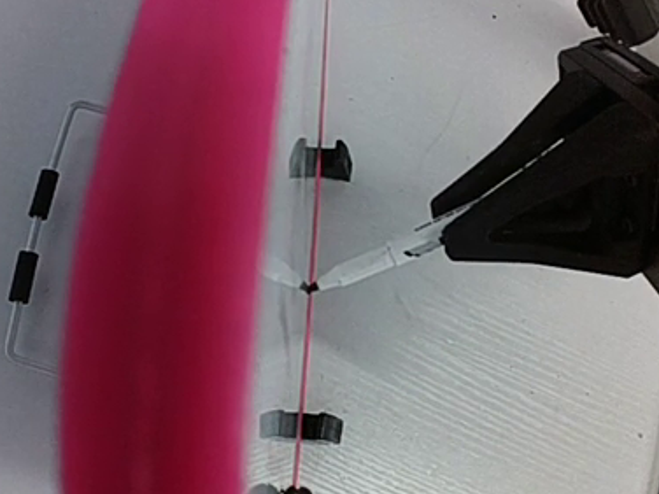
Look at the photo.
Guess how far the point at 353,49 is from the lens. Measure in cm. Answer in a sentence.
The depth of the point at 353,49 is 41.2 cm.
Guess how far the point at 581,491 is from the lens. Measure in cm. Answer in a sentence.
The depth of the point at 581,491 is 33.2 cm.
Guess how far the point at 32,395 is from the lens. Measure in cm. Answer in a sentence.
The depth of the point at 32,395 is 26.3 cm.
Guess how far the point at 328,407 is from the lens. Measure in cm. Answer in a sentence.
The depth of the point at 328,407 is 30.8 cm.
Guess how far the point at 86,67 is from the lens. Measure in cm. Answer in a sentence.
The depth of the point at 86,67 is 34.3 cm.
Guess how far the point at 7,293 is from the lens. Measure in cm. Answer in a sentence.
The depth of the point at 7,293 is 27.7 cm.
